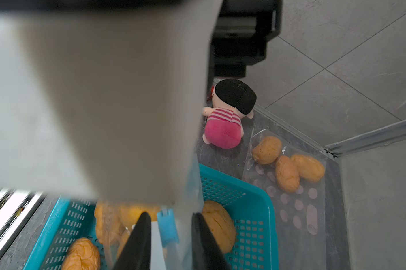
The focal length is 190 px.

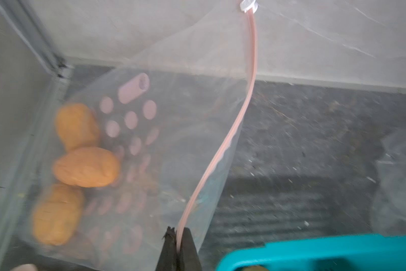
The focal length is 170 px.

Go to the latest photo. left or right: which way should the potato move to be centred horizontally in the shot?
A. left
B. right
B
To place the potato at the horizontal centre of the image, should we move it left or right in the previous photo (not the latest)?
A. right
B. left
B
